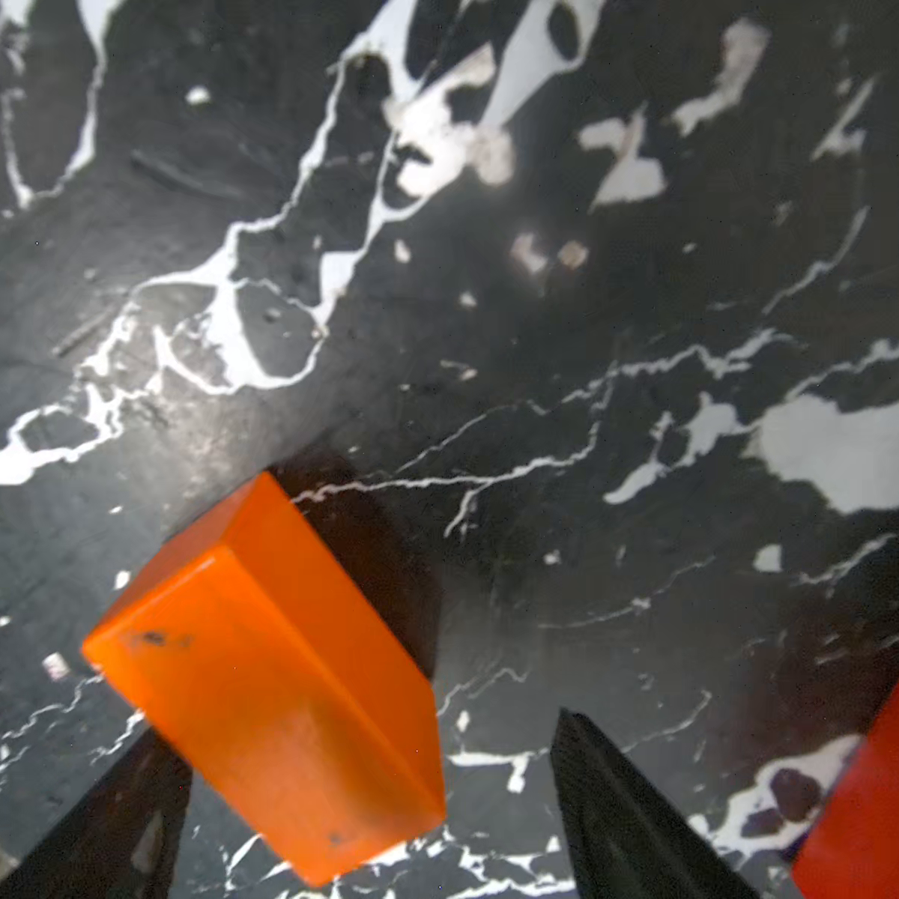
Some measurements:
Q: How far apart are the fingertips and the small orange block located at 241,641?
A: 0.04 metres away.
